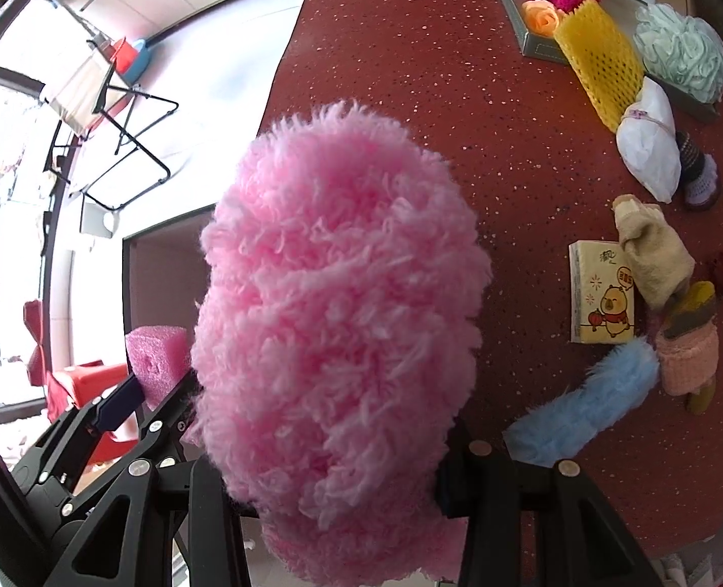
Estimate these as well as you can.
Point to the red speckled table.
(462, 118)
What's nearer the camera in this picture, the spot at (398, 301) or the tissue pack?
spot at (398, 301)
